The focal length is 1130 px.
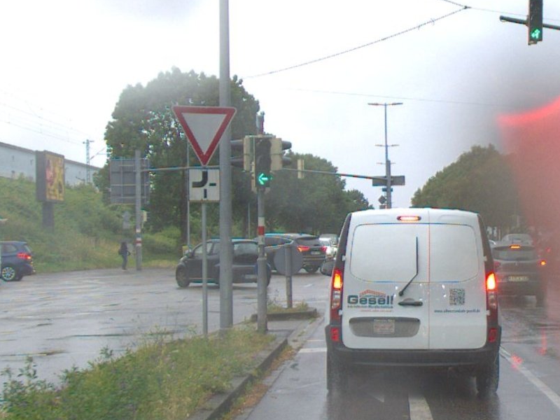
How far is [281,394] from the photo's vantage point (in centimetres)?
1059

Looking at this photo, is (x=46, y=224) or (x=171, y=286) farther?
(x=46, y=224)

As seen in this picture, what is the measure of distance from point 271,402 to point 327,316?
94 cm

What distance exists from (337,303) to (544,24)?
1336cm

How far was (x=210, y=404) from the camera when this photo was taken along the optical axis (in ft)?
30.4

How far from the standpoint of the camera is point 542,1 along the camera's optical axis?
72.4 ft

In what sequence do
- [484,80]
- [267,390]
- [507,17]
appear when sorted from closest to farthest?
[484,80]
[267,390]
[507,17]

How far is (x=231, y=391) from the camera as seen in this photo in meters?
10.2

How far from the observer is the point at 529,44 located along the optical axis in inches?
875

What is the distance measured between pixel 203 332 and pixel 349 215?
13.8 feet

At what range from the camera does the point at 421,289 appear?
10.5 meters

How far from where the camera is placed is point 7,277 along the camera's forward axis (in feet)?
134

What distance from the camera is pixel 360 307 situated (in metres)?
10.6

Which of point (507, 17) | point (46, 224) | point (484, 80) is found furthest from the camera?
point (46, 224)

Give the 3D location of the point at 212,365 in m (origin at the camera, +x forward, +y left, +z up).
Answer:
(12.10, 0.71, -1.57)

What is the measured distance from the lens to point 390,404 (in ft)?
34.2

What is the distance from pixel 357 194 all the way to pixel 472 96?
141 centimetres

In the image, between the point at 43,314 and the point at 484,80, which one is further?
the point at 43,314

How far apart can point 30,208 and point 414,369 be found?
62.8m

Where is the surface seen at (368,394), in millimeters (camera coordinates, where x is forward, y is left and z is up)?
(10584, -831, -1655)

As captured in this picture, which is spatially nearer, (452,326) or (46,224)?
(452,326)

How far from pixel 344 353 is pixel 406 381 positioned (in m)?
0.64

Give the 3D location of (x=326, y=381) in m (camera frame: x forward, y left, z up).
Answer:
(10.50, -0.43, -1.51)
